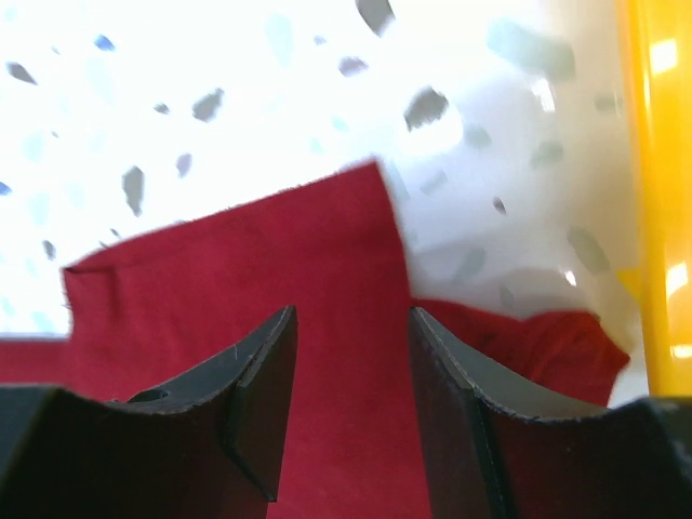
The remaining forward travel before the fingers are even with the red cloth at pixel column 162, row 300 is 4 cm.
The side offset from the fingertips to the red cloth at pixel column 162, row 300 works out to 9 cm to the left.
